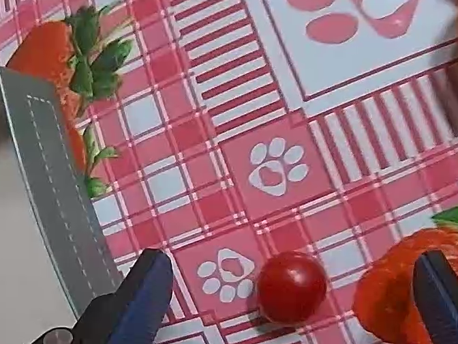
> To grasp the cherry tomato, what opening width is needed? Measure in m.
0.02
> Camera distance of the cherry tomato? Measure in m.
0.12
